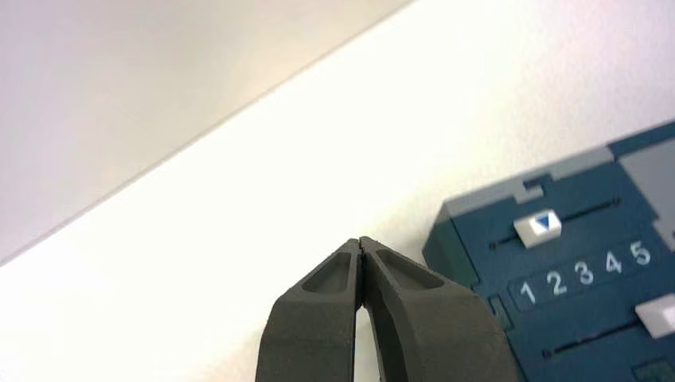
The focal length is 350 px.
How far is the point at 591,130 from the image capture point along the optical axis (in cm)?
29.4

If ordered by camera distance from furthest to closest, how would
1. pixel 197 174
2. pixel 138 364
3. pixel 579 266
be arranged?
pixel 197 174 > pixel 138 364 > pixel 579 266

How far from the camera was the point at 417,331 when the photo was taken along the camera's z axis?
7.2cm

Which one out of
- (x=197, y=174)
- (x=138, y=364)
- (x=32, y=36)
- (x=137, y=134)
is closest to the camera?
(x=32, y=36)

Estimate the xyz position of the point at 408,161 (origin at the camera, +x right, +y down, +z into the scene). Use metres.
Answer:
(0.062, -0.026, 0.298)

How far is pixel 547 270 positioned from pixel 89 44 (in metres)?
0.31

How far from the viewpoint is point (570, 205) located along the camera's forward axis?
0.19 meters

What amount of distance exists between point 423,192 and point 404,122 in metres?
0.07

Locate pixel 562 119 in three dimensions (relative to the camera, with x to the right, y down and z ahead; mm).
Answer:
(198, -64, 301)

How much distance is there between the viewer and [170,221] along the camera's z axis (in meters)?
0.30

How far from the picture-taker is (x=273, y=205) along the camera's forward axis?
0.30 meters

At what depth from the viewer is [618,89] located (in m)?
0.30

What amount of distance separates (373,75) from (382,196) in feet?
0.42

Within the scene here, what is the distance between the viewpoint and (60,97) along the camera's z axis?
23.4cm

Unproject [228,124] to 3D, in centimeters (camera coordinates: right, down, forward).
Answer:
(-10.6, -6.6, 33.3)

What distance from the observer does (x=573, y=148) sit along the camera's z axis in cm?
29.1

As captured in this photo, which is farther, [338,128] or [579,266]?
[338,128]

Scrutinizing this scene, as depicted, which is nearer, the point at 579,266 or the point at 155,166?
the point at 579,266

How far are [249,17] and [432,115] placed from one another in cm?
17.6

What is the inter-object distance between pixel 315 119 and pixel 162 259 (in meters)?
0.18

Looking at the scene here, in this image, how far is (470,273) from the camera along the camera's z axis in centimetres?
18.4

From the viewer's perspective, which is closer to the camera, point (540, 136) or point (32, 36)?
point (32, 36)

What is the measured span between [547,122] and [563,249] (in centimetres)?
16.5
